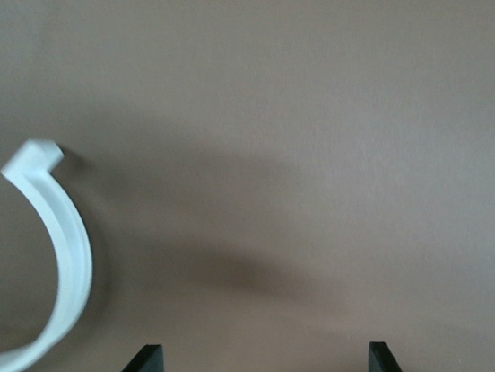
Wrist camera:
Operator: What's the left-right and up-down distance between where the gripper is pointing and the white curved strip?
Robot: left 14.1 cm; up 8.8 cm
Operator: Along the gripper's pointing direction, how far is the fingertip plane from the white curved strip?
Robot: 4.3 cm
